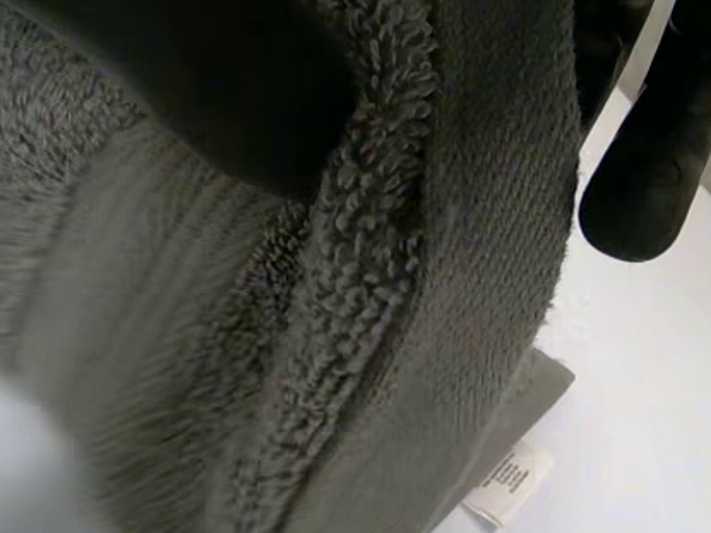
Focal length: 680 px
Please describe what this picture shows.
The picture shows a close-up of a grey towel with a small white label, set against a white surface, with dark gripper parts at the edges of the view.
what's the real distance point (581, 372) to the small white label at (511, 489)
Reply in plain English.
The direct distance between point (581, 372) and the small white label at (511, 489) works out to 9.0cm.
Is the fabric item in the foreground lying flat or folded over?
Folded over
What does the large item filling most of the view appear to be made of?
It appears to be made of looped terry cloth fabric.
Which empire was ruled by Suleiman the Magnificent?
Suleiman the Magnificent ruled the Ottoman Empire.
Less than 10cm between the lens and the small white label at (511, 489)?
no
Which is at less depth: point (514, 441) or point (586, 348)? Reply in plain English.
From the camera's viewpoint, the closer of point (514, 441) and point (586, 348) is point (514, 441).
